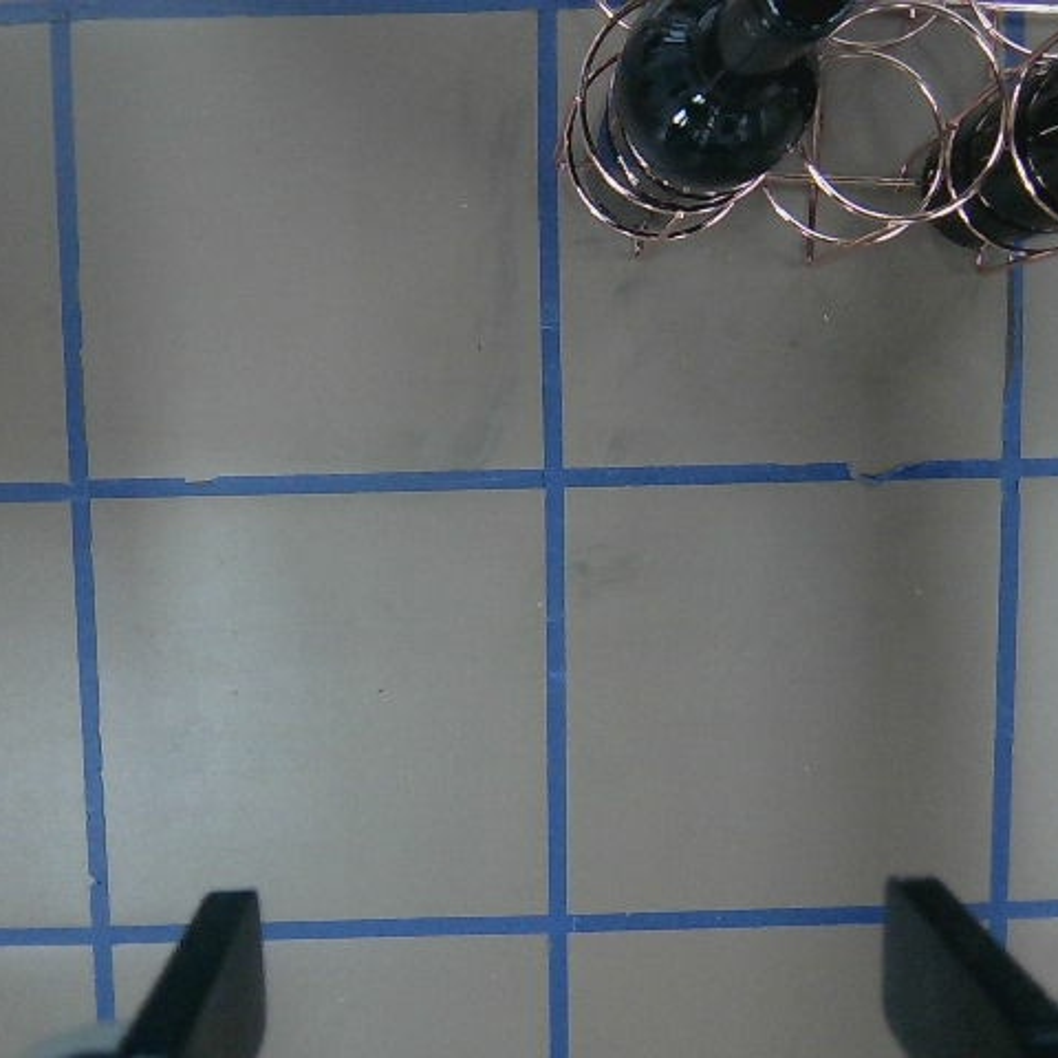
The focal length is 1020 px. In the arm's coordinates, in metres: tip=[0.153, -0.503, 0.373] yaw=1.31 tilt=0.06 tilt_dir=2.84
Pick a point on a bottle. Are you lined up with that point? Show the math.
Bottle: at (713, 98)
Going straight down, the gripper lands at: (514, 619)
Gap right in the picture ≈ 0.064 m
Gap up in the picture ≈ 0.195 m
Picture right, in the arm's axes = (cos(yaw), sin(yaw)) = (cos(1.31), sin(1.31)) = (0.258, 0.966)
Picture up, in the arm's axes = (-sin(yaw), cos(yaw)) = (-0.966, 0.258)
Move = gap right × picture right + gap up × picture up = 0.064 × (0.258, 0.966) + 0.195 × (-0.966, 0.258) = (-0.172, 0.112) m
New position = tip + move = (0.153, -0.503) + (-0.172, 0.112) = (-0.019, -0.391) m
Length of the move = √((-0.172)² + 0.112²) = 0.205 m
Lined up (within 0.02 m)? 0.205 ≥ 0.02, so no
